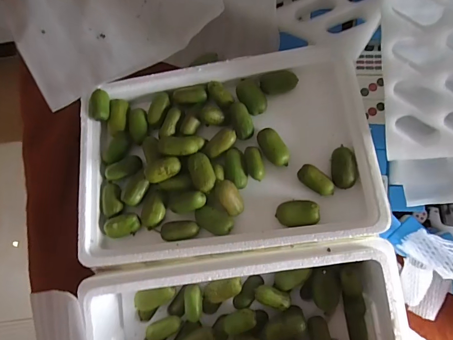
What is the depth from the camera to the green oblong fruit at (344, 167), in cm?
40.5
